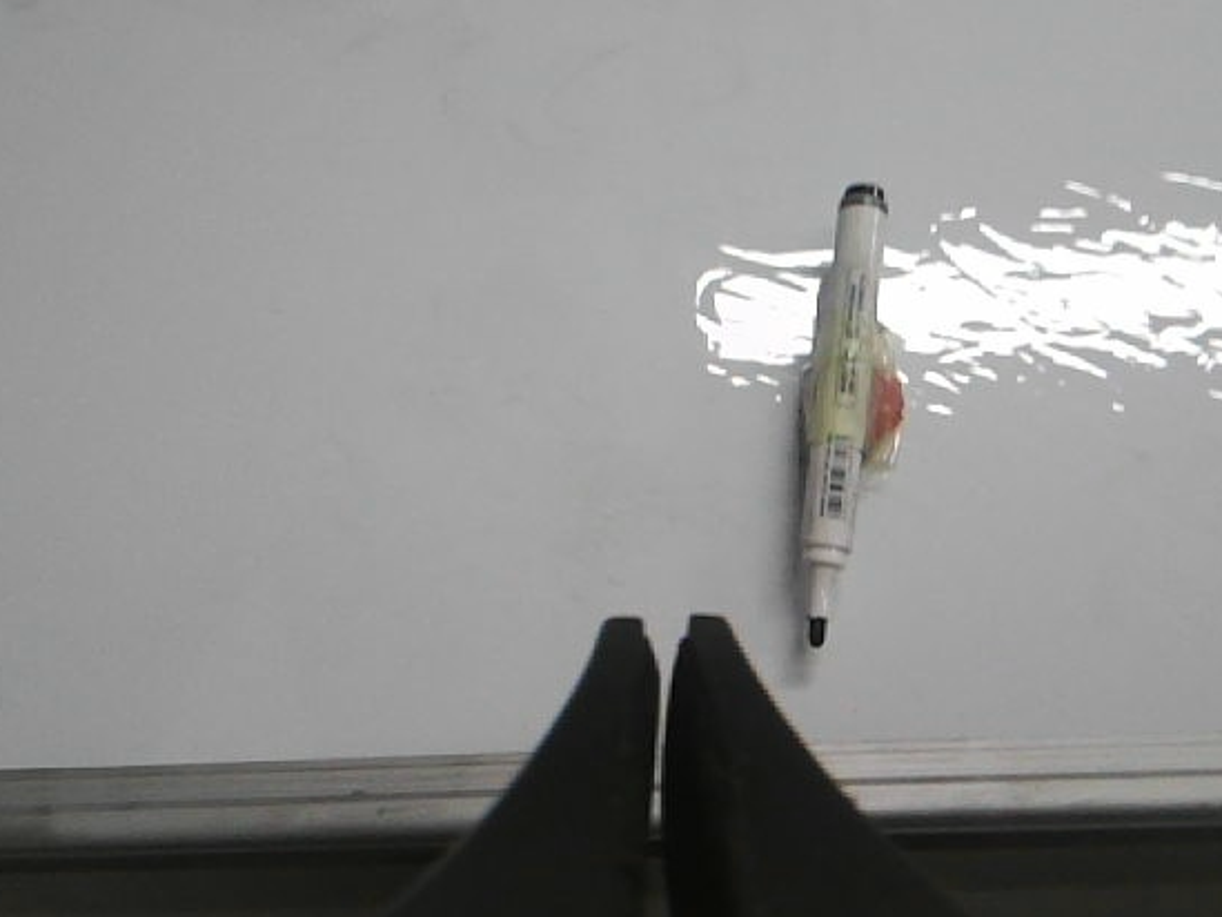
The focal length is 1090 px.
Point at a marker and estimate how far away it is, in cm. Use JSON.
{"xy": [835, 395], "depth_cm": 31.4}
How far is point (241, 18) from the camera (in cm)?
39.6
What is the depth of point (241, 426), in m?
0.333
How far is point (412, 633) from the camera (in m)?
0.309
